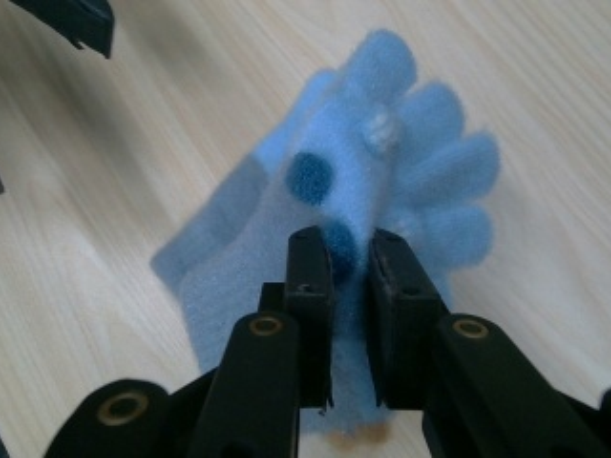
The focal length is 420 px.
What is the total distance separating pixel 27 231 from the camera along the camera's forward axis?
20.2 centimetres

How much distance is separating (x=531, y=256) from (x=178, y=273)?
15.1 cm

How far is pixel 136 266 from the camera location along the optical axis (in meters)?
0.19

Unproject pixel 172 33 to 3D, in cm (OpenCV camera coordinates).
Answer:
(-6.9, -10.2, 21.4)

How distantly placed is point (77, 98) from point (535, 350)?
0.813 feet

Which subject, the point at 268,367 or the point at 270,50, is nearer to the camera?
the point at 268,367

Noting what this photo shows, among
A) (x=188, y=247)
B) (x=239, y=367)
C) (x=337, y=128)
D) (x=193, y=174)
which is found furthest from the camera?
(x=193, y=174)

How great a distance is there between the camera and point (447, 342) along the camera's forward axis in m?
0.06

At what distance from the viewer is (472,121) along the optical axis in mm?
192

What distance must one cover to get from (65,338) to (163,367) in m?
0.05

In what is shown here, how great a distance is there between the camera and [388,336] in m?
0.07

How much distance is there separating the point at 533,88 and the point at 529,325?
10.7cm

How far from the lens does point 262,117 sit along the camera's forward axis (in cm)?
20.1

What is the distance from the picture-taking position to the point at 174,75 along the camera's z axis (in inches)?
8.24

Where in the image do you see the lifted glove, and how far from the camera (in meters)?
(356, 191), 0.088 meters

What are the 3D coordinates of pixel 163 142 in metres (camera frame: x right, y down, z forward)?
(-0.070, -0.043, 0.204)

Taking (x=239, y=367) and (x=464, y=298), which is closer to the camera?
(x=239, y=367)

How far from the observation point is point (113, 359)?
0.615 feet
